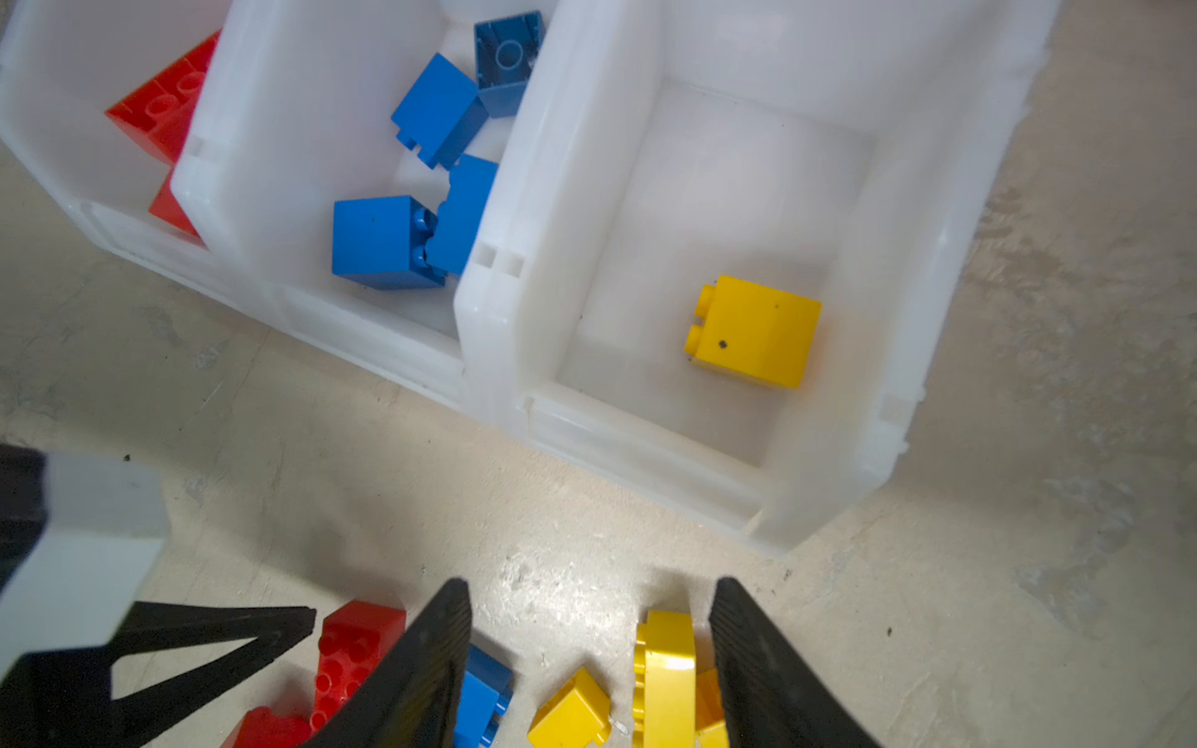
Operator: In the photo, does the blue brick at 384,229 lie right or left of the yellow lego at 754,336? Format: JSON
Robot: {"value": "left"}
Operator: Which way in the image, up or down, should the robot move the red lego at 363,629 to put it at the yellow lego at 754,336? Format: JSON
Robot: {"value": "up"}
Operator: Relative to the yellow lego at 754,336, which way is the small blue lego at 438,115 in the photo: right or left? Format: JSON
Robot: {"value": "left"}
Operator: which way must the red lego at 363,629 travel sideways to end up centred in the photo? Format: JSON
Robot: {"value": "right"}
